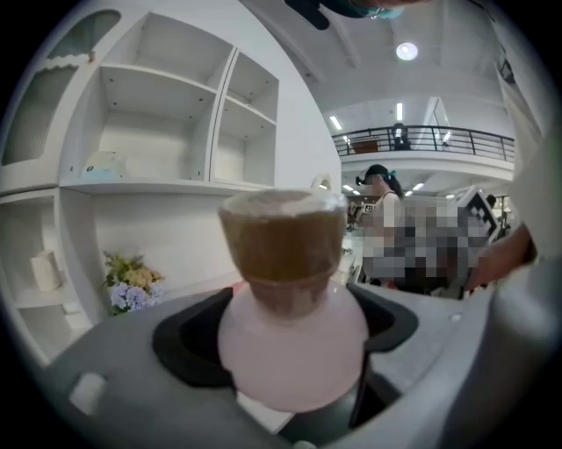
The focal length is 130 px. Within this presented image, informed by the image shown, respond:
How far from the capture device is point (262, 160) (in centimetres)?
58.5

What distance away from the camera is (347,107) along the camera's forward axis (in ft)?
8.755

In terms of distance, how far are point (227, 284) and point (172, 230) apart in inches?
16.14

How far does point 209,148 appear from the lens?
32.8 cm

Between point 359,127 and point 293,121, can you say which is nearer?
point 293,121

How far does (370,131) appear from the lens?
10.113 feet

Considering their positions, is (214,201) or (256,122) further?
(214,201)

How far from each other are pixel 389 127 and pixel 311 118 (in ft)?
11.363

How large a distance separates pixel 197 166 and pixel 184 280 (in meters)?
0.497

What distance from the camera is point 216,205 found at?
607 millimetres

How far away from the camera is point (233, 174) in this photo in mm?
638

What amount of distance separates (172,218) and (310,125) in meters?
1.528

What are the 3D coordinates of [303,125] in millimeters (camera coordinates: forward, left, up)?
(1140, -196, 982)

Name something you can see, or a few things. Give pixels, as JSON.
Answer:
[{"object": "small bottle", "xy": [294, 343]}]

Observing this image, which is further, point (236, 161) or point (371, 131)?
point (371, 131)

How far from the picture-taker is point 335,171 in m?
1.955

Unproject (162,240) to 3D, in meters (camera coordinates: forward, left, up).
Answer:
(0.425, 0.494, -0.069)

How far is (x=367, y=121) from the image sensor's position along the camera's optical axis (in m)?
2.865
